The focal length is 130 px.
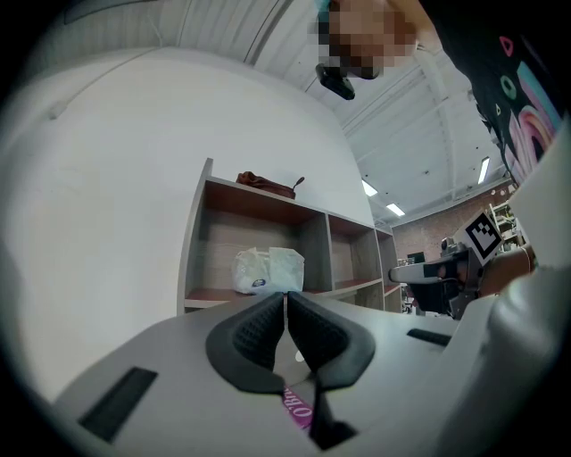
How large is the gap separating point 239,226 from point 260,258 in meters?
0.15

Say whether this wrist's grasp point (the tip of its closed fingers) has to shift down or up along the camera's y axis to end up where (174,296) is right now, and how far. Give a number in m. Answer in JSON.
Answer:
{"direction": "down", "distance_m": 0.104}

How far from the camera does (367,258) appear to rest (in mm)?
522

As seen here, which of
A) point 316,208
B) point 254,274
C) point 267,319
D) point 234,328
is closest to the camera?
point 234,328

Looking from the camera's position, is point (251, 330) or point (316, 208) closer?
point (251, 330)

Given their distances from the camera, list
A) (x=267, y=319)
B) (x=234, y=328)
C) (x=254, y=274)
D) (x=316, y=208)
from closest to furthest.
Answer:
(x=234, y=328)
(x=267, y=319)
(x=254, y=274)
(x=316, y=208)

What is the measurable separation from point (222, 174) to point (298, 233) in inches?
12.32

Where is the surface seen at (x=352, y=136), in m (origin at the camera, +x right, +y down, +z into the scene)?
(1.065, -1.468, 1.787)

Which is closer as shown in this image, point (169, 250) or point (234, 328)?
point (234, 328)

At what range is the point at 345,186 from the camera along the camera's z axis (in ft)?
2.55

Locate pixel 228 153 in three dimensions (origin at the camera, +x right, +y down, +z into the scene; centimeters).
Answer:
(-20.2, -26.3, 41.8)

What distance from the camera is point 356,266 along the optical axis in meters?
0.56

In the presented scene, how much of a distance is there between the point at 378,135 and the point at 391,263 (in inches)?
87.07

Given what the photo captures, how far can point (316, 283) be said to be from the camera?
0.34 m

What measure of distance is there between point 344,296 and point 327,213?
1.246 feet

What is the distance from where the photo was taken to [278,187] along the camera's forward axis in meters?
0.30

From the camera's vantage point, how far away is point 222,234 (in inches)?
13.17

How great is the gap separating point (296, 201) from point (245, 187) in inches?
4.84

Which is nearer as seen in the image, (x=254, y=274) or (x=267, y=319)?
(x=267, y=319)

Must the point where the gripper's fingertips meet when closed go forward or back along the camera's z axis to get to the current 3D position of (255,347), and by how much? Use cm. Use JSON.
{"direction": "back", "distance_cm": 4.3}

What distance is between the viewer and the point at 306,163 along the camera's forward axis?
627 mm

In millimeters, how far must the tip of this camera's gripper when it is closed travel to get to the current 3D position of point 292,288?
164

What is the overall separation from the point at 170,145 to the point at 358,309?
0.58 m

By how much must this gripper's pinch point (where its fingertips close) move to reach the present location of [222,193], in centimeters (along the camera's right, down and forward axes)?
(-14.3, -12.6, 15.4)

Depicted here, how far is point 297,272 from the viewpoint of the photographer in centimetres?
27.2

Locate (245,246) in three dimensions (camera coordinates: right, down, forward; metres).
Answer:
(-0.111, 0.053, 0.358)

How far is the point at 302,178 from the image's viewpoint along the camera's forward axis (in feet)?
1.04
